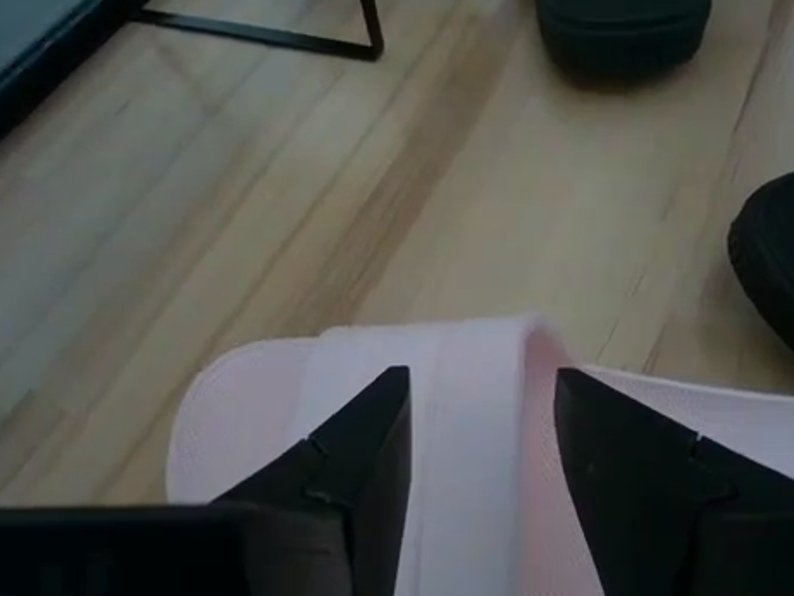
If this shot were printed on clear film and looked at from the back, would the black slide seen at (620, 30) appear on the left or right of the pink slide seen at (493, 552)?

Left

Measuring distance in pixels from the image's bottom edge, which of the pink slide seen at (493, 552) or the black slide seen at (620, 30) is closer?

The pink slide

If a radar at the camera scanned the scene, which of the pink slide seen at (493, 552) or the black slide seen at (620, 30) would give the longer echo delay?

The black slide

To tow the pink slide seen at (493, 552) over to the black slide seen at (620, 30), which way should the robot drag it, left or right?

Right

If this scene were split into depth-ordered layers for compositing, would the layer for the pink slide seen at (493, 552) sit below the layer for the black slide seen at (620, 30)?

No

